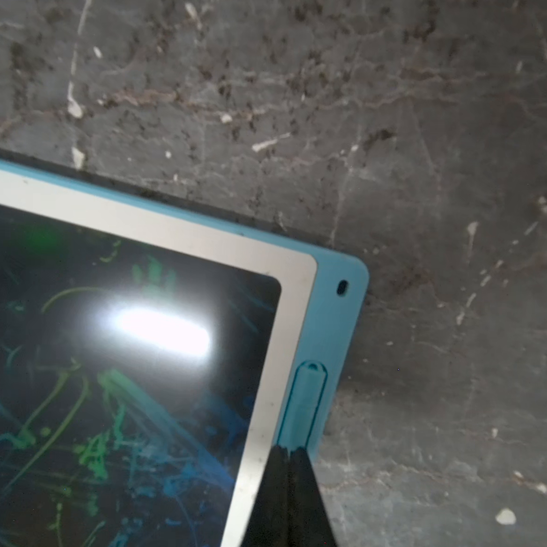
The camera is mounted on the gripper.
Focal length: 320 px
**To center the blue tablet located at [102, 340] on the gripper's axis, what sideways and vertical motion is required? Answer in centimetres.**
6.2 to the left, 2.8 up

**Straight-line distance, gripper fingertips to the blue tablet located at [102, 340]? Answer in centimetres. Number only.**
7.0

